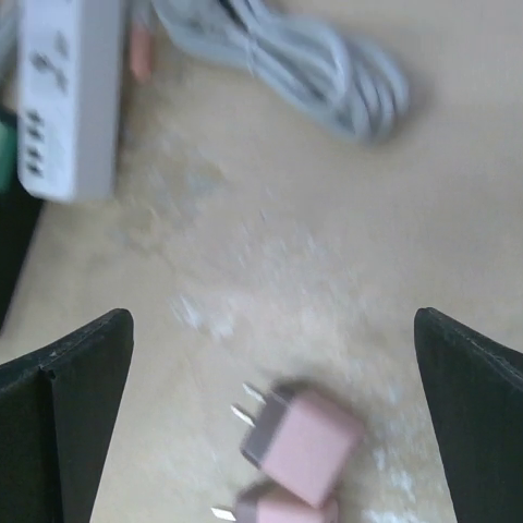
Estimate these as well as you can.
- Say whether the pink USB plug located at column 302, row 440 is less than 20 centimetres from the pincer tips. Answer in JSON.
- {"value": true}
